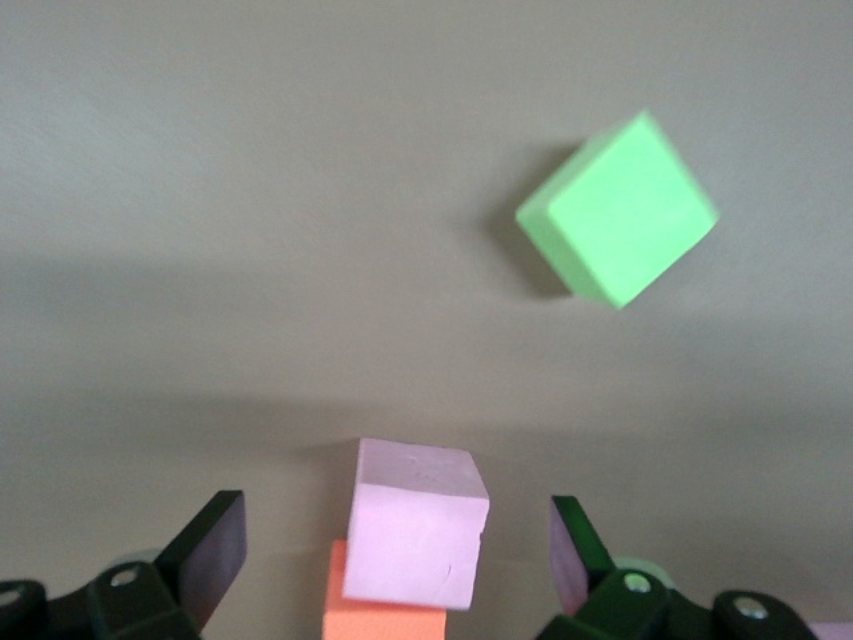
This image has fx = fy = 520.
Seen from the wrist camera, the green block at pixel (x=623, y=210) is offset from the fingertips by 9.3 centimetres to the right.
To land the fingertips on the orange block at pixel (x=348, y=619), translate the gripper 2.8 centimetres to the left, 8.2 centimetres down and 7.0 centimetres forward.
The left/right gap between the gripper fingers and the pink block at pixel (x=419, y=514) measures 0.5 centimetres to the right.
The z-distance from the camera to the pink block at pixel (x=419, y=514) is 23.3 centimetres.
Moving straight along its axis, the tool tip reaches the level of the green block at pixel (x=623, y=210) after 6.6 centimetres.
